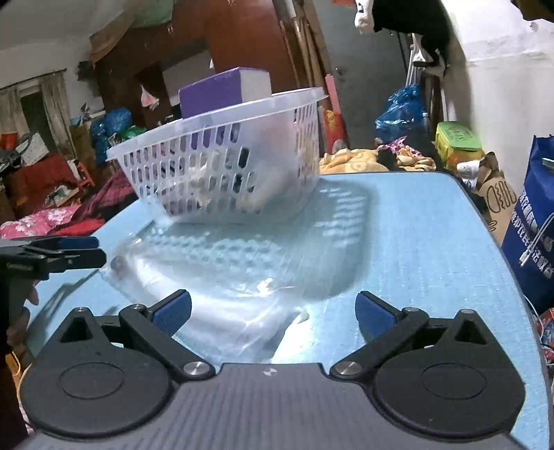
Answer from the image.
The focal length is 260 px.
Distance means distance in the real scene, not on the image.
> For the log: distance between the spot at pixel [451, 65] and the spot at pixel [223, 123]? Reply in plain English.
It's about 1.301m.
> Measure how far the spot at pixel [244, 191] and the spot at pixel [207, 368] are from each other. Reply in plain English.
Around 0.218m.
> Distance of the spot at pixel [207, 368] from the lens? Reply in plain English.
The depth is 0.057m.
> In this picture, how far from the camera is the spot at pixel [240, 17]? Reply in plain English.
Somewhere near 1.812m.
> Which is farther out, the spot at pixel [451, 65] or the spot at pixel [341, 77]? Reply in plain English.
I'd go with the spot at pixel [341, 77].
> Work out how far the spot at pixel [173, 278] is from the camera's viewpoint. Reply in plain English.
Its depth is about 0.230m.
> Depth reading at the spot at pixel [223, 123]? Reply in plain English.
That's 0.203m.
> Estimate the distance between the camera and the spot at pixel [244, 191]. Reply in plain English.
About 0.261m from the camera.
